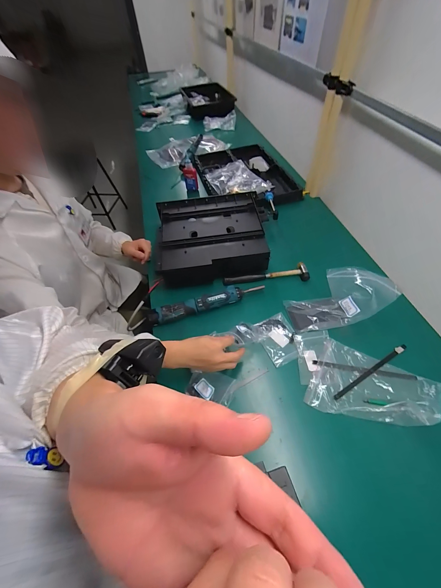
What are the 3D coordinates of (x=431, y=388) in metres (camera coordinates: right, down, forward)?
(0.445, 0.198, 0.515)

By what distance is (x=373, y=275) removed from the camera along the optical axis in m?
0.542

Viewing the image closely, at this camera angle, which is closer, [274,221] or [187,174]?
[274,221]

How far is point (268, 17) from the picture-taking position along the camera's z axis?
3.099ft

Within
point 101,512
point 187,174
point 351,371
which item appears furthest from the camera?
point 187,174

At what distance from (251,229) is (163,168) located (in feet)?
2.494

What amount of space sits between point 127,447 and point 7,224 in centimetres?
61.6

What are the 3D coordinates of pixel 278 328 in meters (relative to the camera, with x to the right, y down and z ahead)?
(0.153, 0.089, 0.640)

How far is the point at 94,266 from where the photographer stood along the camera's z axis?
0.798 metres

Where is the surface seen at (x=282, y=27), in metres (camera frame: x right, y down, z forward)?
(0.245, -1.045, 0.959)

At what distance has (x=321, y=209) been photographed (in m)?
0.878

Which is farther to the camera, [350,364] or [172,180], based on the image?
[172,180]

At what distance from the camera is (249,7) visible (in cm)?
113.7

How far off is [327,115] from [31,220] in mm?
913

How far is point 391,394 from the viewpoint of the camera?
0.519 m

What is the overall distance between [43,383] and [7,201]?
503 millimetres

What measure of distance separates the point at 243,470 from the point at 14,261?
0.596 meters

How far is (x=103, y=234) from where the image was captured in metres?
0.855

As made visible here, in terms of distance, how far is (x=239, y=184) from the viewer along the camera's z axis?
40.01 inches

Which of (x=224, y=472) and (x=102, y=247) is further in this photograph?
(x=102, y=247)

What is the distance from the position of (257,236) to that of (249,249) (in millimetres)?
57

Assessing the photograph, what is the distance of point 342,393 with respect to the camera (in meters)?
0.533

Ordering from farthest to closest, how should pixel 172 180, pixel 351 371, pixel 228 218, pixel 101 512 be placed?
pixel 172 180, pixel 228 218, pixel 351 371, pixel 101 512
